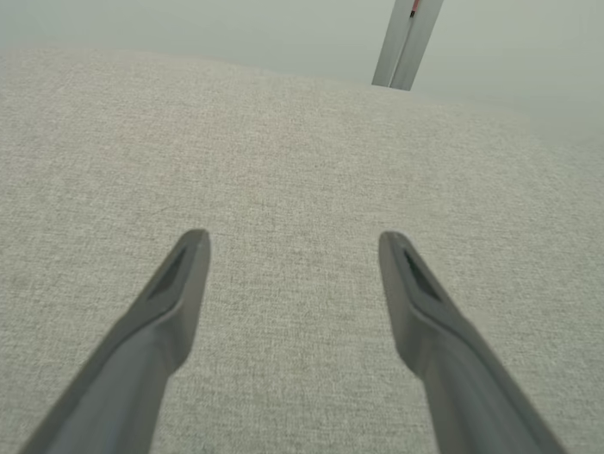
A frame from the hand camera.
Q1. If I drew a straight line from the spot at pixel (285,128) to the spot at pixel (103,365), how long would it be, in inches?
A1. ~10.9 in

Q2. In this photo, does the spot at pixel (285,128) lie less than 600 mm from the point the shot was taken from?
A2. yep

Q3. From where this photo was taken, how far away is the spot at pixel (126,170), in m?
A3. ~0.255 m

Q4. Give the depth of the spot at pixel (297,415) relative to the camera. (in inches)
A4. ~6.7 in

